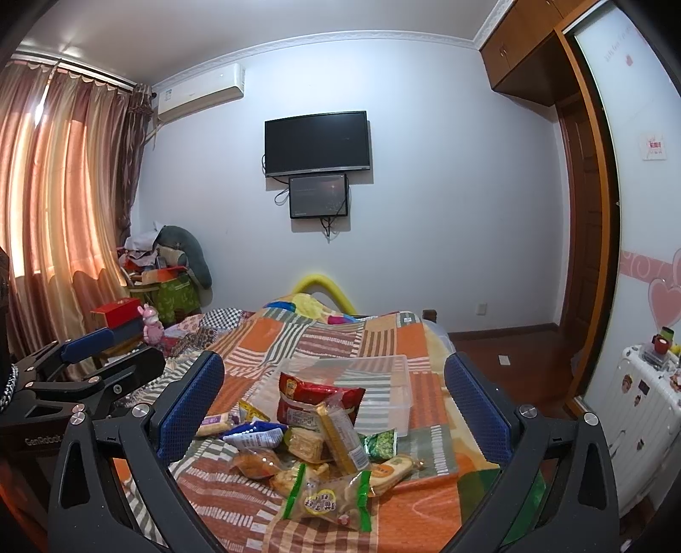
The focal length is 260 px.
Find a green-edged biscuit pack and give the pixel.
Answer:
(328,496)

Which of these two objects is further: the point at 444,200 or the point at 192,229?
the point at 192,229

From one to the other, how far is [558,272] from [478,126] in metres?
1.381

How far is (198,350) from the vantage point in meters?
1.030

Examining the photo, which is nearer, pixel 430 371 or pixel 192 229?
pixel 430 371

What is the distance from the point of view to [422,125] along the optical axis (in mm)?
1537

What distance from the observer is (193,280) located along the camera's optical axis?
1838 mm

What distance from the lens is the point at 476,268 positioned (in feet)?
5.662

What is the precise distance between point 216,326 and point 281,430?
1051 mm

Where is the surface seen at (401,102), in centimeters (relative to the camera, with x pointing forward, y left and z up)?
(150.9, -49.1, 128.5)

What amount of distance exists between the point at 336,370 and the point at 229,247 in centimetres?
162.0

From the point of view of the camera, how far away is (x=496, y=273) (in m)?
1.715

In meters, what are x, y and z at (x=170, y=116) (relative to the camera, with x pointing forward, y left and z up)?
(1.641, 1.425, 1.460)

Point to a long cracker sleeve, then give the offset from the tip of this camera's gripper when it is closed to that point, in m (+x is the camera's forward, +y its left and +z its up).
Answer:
(341, 439), offset (0.158, -0.010, -0.159)

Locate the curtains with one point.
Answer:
[64,192]

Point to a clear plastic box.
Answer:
(379, 383)

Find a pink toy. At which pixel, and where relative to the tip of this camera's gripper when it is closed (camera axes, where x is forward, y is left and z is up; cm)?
(152, 328), offset (94.0, 89.5, -19.1)

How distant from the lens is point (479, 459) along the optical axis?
26.0cm

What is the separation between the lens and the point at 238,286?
1.942 metres

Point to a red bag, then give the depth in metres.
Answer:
(313, 400), 0.334 metres

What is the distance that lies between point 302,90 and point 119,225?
1854mm

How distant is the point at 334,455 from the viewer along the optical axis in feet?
0.943

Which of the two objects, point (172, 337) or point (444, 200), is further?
point (444, 200)
